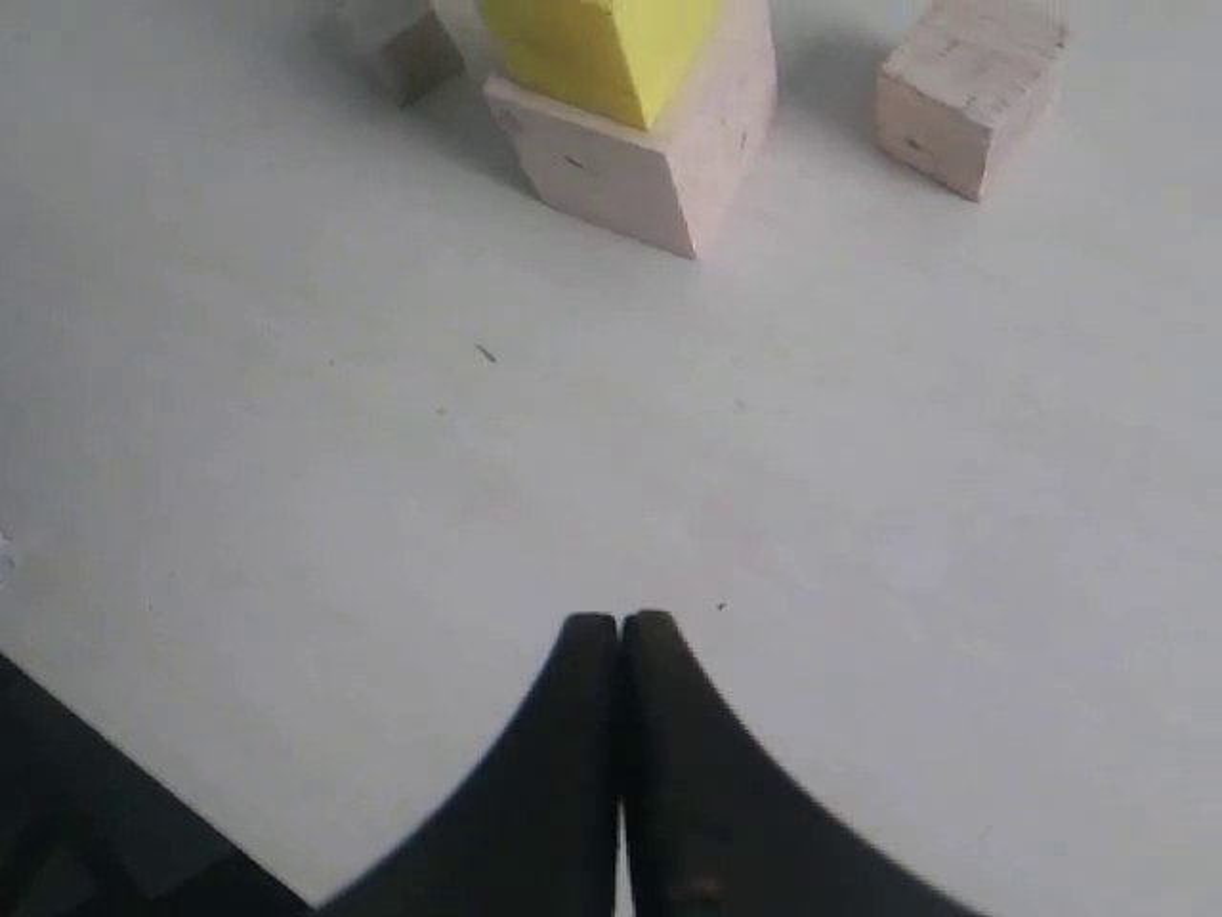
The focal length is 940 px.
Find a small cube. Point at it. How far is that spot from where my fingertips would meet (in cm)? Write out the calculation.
Where the fingertips would meet: at (620, 687), depth ≈ 12.0 cm
Small cube: at (970, 96), depth ≈ 33.9 cm
Ahead = object depth − fingertip depth = 33.9 − 12.0 = 21.9 cm
Right of the fingertips ≈ 12.8 cm
Down from the fingertips ≈ -15.0 cm
Straight-line distance = √(ahead² + right² + down²) = √(21.9² + 12.8² + (-15.0)²) = 29.5 cm
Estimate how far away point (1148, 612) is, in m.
0.317
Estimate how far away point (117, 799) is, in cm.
43.9
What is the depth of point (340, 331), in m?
0.439
